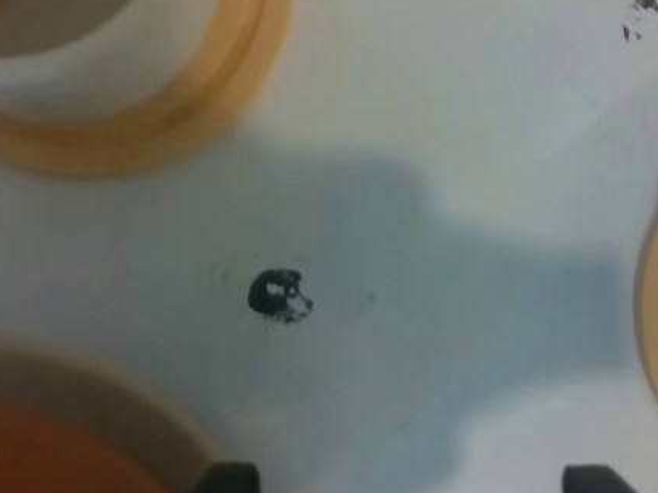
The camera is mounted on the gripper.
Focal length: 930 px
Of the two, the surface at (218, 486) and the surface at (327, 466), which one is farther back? The surface at (327, 466).
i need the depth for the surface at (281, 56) 6.8 inches.
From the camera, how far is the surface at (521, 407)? 6.8 inches.
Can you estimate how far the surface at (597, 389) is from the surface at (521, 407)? 0.6 inches.
